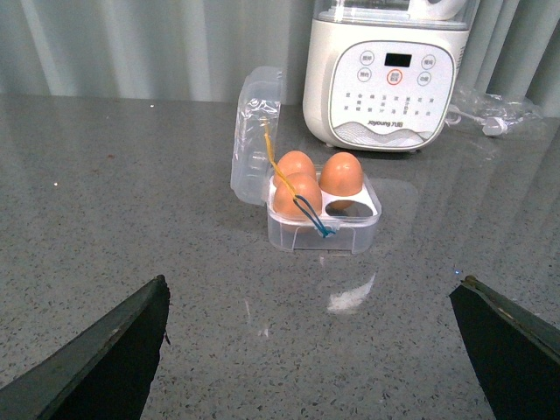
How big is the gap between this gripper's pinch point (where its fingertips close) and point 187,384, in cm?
14.1

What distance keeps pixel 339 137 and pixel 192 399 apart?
366 mm

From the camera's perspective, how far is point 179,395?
196 mm

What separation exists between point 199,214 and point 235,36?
0.459m

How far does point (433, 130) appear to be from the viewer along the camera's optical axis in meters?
0.459

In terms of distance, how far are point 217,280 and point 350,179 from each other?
15.3 cm

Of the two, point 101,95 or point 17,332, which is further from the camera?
point 101,95

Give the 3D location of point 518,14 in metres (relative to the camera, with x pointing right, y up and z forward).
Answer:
(0.440, 0.371, 0.638)

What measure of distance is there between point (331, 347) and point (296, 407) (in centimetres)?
4.7

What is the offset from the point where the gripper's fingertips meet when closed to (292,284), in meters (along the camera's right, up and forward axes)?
(0.001, -0.033, 0.173)

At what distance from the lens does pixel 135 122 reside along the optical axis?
590 mm

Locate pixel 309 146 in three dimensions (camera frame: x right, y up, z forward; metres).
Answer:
(0.044, 0.103, 0.523)

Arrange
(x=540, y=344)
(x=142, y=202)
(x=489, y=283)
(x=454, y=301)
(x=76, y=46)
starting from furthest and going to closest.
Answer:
1. (x=76, y=46)
2. (x=142, y=202)
3. (x=489, y=283)
4. (x=454, y=301)
5. (x=540, y=344)

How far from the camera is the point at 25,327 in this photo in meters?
0.230

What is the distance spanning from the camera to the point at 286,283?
27.6 centimetres

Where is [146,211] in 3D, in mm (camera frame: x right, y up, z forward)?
(-136, 4, 355)

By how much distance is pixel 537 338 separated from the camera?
7.3cm

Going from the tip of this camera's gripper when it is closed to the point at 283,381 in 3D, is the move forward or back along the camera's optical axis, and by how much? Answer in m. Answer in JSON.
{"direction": "forward", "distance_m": 0.105}

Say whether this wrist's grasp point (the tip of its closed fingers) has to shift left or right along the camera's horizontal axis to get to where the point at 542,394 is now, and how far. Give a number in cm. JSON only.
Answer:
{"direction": "right", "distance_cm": 4.6}

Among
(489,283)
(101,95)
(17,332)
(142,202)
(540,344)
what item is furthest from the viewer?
(101,95)

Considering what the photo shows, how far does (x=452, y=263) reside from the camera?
0.306m

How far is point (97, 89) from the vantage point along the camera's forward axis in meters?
0.711

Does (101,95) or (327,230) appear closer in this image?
(327,230)

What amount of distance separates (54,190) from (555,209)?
22.44 inches

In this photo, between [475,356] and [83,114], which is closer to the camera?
[475,356]

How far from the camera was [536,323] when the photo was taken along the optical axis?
78 millimetres

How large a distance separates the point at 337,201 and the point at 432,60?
0.235 meters
